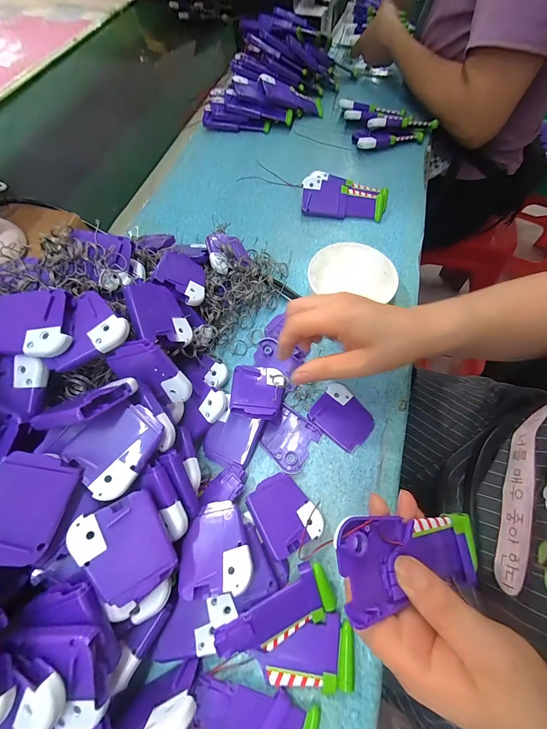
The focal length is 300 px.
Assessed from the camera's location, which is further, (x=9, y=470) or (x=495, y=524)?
(x=495, y=524)

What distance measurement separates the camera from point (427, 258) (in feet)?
2.638

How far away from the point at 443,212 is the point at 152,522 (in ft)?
2.684

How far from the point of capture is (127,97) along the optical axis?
44.95 inches

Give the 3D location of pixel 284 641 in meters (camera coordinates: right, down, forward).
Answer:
(0.009, 0.210, 0.230)

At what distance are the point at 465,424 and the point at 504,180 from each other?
1.897ft

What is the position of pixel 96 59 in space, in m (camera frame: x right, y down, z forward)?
(-0.579, -1.013, 1.020)

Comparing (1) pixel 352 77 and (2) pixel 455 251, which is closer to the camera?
(1) pixel 352 77

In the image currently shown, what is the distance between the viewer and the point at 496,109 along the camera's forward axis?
0.456m

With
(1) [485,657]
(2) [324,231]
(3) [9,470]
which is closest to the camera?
(1) [485,657]

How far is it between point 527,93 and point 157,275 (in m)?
0.630

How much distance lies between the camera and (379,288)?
350mm

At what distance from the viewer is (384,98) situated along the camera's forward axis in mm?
579

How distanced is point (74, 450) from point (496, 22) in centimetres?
91.4

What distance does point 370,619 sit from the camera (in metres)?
0.162

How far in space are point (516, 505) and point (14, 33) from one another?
4.566ft

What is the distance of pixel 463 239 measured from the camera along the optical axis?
0.738 metres

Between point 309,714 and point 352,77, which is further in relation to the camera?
point 352,77

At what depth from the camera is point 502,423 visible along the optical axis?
0.360 m

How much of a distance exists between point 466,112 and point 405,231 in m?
0.271

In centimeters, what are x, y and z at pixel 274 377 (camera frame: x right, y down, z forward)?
(0.3, 1.4, 31.2)

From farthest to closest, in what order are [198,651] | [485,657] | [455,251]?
1. [455,251]
2. [198,651]
3. [485,657]

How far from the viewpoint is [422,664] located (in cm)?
15.3
